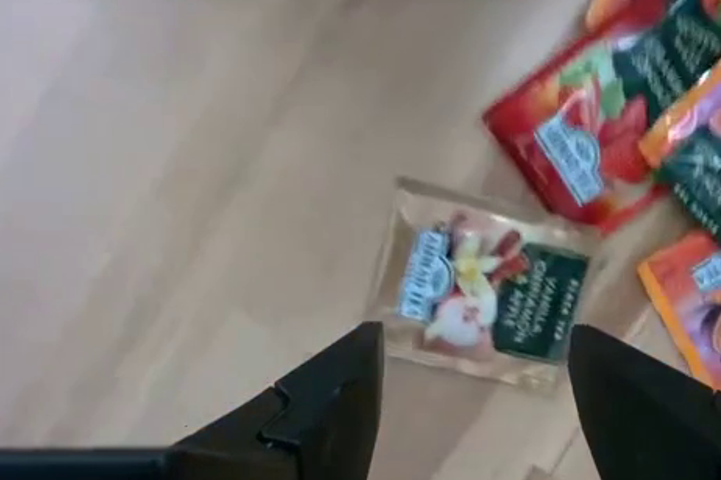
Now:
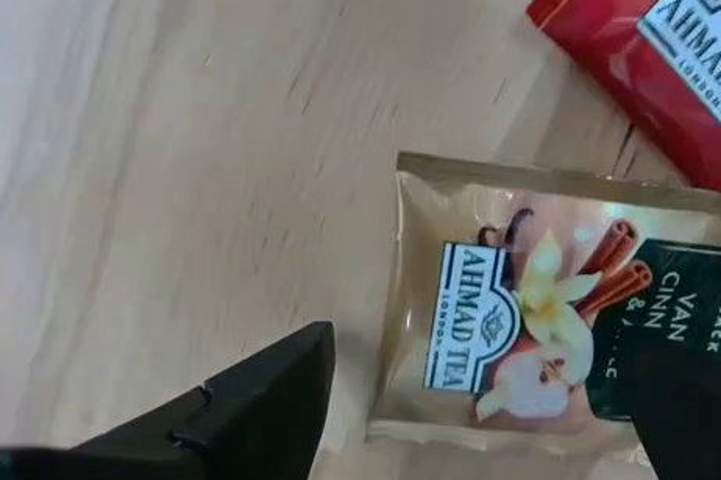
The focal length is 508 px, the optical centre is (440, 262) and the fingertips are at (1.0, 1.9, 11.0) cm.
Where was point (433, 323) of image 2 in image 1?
[404, 274]
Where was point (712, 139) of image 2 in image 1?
[564, 198]
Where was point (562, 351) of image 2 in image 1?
[477, 302]
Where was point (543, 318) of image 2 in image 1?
[467, 279]
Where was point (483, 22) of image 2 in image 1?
[459, 118]
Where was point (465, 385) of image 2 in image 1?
[420, 316]
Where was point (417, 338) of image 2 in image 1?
[395, 282]
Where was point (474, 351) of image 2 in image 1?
[426, 294]
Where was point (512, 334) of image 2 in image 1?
[449, 286]
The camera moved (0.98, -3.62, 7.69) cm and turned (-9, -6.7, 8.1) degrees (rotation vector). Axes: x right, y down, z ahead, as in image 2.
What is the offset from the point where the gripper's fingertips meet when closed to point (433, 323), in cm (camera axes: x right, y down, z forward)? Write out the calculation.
Same point in image 1: (404, 274)
Lens distortion: small
Without the rotation = (404, 274) rotated by (9, 6.7, -8.1) degrees = (460, 195)
Parallax in y = 195 - 323 = -128 px
Pixels from centre = 195 - 262 = -67 px
Depth = (focal length × move down - pixels from centre × move ahead) / parallax = (508 × (-3.62) - (-67) × 7.69) / (-128) = (-1838.96 - (-515.23)) / (-128) = -1323.73 / (-128) = 10.3 cm
Right of the camera = (x - centre x) × depth / focal length = (433 - 440) × 10.3 / 508 = -0.1 cm
Down from the camera = (y - centre y) × depth / focal length = (323 - 262) × 10.3 / 508 = 1.2 cm
From the fingertips = (right, down, depth) - fingertips = (-0.1, 1.2, 10.3) - (1.0, 1.9, 11.0) = (-1.1, -0.7, -0.7) cm
Between the fingers? yes
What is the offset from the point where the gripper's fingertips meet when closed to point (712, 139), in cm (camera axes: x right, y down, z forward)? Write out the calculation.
Same point in image 1: (564, 198)
Lens distortion: small
Without the rotation = (564, 198) rotated by (9, 6.7, -8.1) degrees = (618, 88)
Parallax in x = 618 - 712 = -94 px
Pixels from centre = 618 - 440 = 178 px
Depth = (focal length × move right - pixels from centre × move ahead) / parallax = (508 × 0.98 - 178 × 7.69) / (-94) = (497.84 - 1368.82) / (-94) = -870.98 / (-94) = 9.3 cm
Right of the camera = (x - centre x) × depth / focal length = (712 - 440) × 9.3 / 508 = 5.0 cm
Down from the camera = (y - centre y) × depth / focal length = (139 - 262) × 9.3 / 508 = -2.3 cm
From the fingertips = (right, down, depth) - fingertips = (5.0, -2.3, 9.3) - (1.0, 1.9, 11.0) = (4.0, -4.2, -1.7) cm
Between the fingers? no
